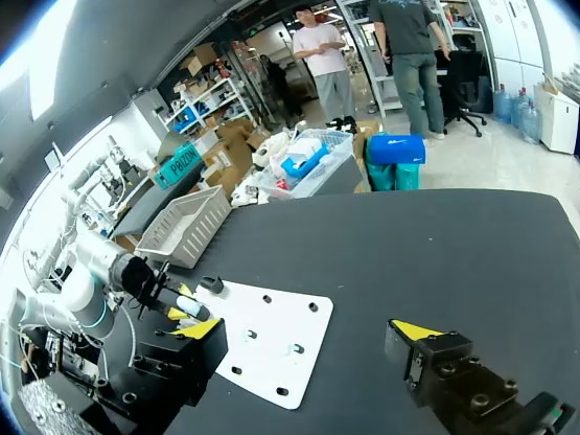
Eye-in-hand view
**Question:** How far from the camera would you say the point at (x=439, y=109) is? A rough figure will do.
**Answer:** 1.54 m

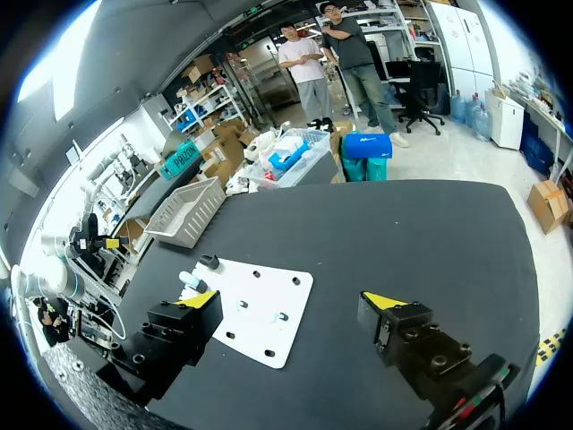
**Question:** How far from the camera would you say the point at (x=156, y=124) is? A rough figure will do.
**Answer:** 3.55 m

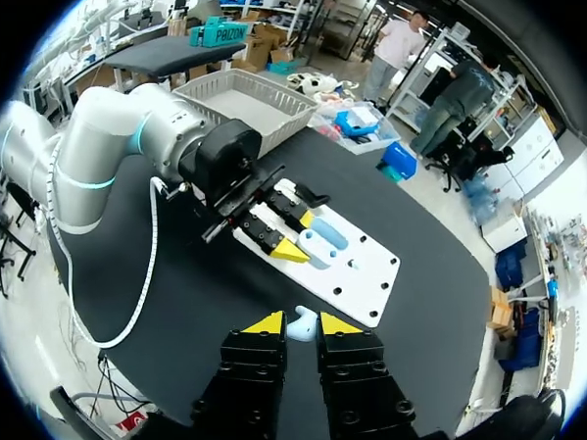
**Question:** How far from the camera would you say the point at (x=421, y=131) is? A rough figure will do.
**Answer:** 1.92 m

